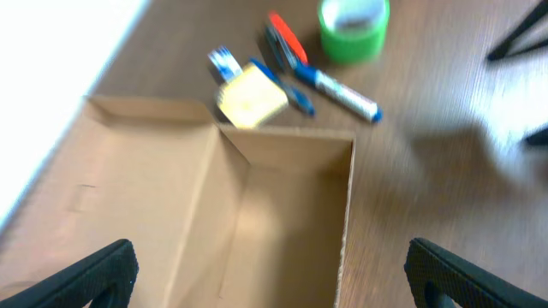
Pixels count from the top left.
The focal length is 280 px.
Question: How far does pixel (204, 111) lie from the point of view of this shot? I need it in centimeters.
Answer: 26.0cm

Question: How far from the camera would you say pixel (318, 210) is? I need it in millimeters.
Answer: 323mm

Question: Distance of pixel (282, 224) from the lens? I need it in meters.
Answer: 0.327m

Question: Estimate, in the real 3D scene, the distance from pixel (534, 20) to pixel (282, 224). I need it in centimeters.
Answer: 29.9cm

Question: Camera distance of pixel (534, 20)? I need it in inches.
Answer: 9.0in

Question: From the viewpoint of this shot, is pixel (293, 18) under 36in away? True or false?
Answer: true

